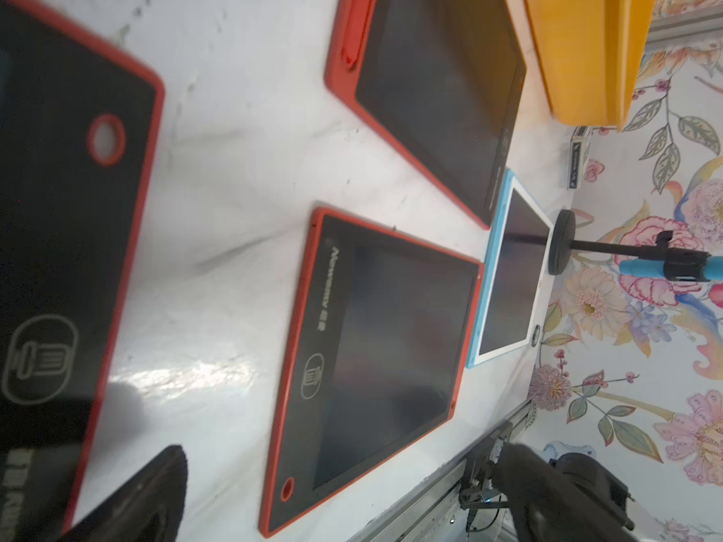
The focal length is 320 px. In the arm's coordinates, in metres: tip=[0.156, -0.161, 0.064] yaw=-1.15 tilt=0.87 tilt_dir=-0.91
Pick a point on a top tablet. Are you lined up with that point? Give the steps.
Top tablet: pixel (425, 61)
Where the gripper would land if it went straight down: (245, 389)
Error right in the image ≈ 0.119 m
Error up in the image ≈ 0.133 m
Image right, in the arm's axes = (cos(yaw), sin(yaw)) = (cos(-1.15), sin(-1.15)) = (0.408, -0.913)
Image up, in the arm's axes = (-sin(yaw), cos(yaw)) = (0.913, 0.408)
Move = error right × image right + error up × image up = 0.119 × (0.408, -0.913) + 0.133 × (0.913, 0.408) = (0.170, -0.054) m
Target = tip + move = (0.156, -0.161) + (0.170, -0.054) = (0.326, -0.215) m
Length of the move = √(0.170² + (-0.054)²) = 0.178 m
Lined up (within 0.02 m)? 0.178 ≥ 0.02, so no
